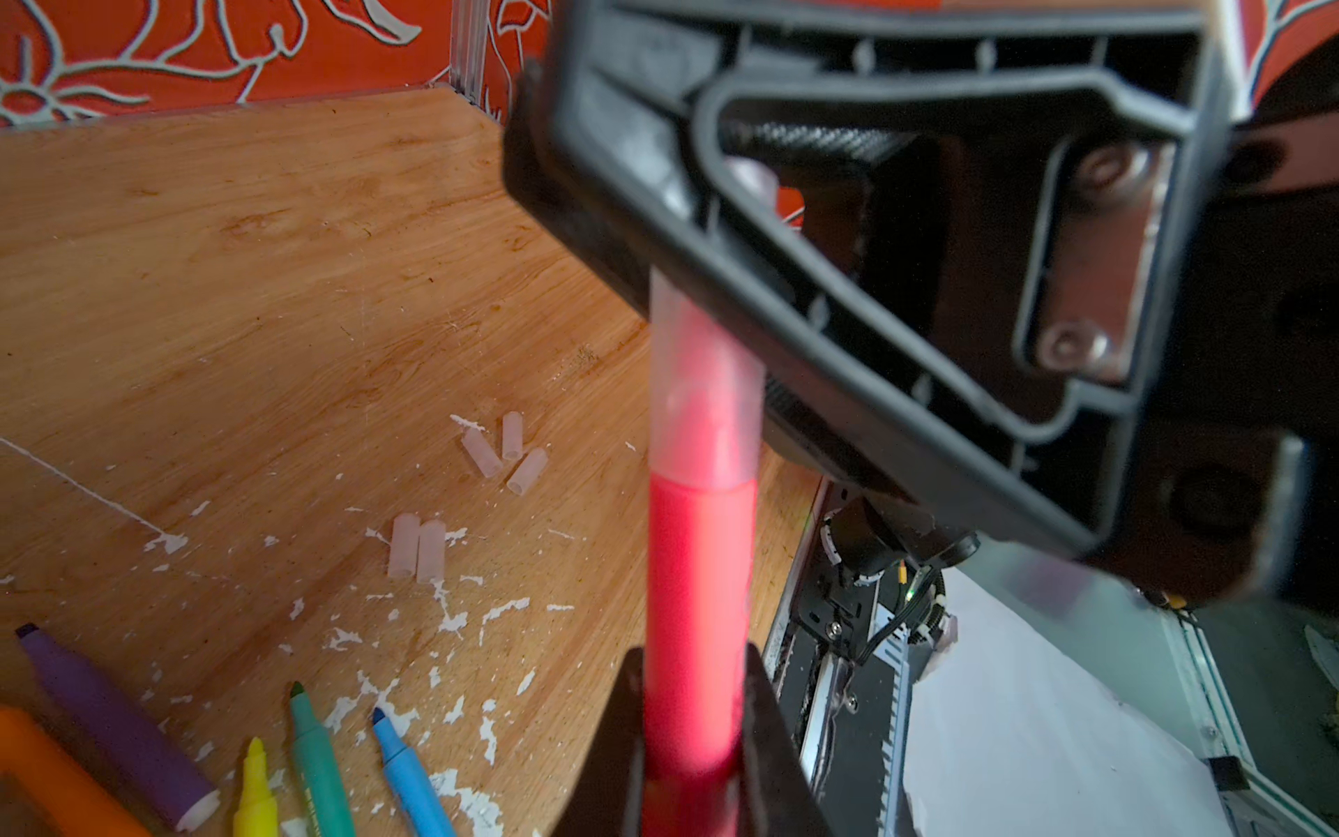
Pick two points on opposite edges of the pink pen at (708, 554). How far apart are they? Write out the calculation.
True size ≈ 1.6 cm
Opposite edges: (648, 553), (751, 555)
Size in pixels = √((751 − 648)² + (555 − 553)²) = 103 px
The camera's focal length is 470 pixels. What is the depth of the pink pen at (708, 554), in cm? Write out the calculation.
Distance from the camera = focal length × true size / size in pixels = 470 × 1.6 / 103 = 7.3 cm
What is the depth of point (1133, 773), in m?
0.45
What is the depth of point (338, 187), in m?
0.48
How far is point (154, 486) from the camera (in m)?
0.28
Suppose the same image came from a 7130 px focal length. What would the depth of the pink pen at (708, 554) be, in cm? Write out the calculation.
Distance from the camera = focal length × true size / size in pixels = 7130 × 1.6 / 103 = 110.8 cm
